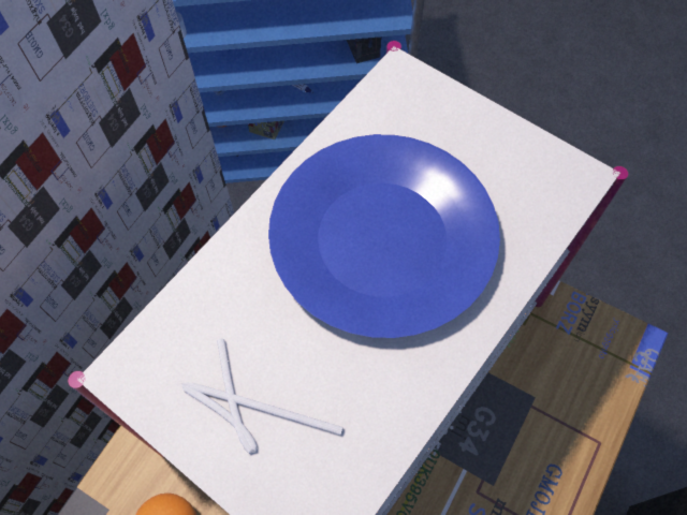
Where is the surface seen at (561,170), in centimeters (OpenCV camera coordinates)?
(20.9, -8.4, 68.2)

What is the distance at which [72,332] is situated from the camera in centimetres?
109.3

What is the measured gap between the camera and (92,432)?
1327mm

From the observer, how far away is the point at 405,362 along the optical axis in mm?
599

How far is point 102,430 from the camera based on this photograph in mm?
1362

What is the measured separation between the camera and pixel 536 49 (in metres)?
2.26

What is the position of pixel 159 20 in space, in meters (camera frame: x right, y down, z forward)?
(-0.245, -0.315, 0.929)

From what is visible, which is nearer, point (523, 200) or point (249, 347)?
point (249, 347)

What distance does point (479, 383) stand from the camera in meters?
0.91

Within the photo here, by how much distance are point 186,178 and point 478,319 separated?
28.42 inches

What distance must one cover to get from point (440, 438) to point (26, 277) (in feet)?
1.90

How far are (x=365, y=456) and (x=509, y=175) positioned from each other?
0.982ft

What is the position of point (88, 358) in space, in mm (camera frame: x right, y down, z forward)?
(-432, 172, 1179)

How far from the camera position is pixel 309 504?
1.801ft

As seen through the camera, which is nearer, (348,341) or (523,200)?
(348,341)

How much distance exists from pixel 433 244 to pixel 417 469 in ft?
1.14

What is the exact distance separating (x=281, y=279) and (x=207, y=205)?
29.45 inches

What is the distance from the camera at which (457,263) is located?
0.63 metres

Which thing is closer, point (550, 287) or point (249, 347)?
point (249, 347)

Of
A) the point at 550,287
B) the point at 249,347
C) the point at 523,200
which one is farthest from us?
the point at 550,287

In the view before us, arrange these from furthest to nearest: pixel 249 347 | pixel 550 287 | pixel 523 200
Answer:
1. pixel 550 287
2. pixel 523 200
3. pixel 249 347

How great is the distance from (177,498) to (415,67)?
1.812 ft

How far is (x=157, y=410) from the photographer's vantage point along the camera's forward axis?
0.58 m
